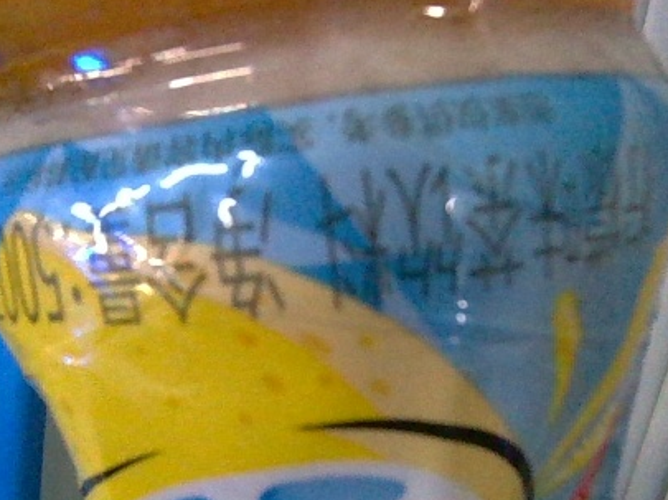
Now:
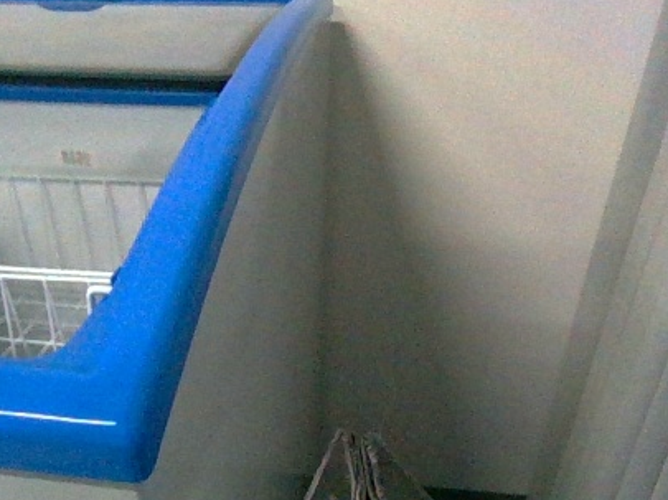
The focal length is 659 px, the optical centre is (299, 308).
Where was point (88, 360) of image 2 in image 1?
out of view
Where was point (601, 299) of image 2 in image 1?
hidden
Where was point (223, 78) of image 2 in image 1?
hidden
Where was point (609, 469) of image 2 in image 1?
hidden
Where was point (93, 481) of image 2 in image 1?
out of view
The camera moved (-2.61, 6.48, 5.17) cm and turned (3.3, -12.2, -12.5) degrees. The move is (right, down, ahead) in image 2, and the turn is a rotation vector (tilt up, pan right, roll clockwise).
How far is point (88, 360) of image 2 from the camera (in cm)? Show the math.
In image 1: out of view, so can't triangulate
Estimated depth ~ 21.7 cm
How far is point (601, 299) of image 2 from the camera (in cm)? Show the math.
In image 1: hidden, so can't triangulate
Estimated depth ~ 75.6 cm
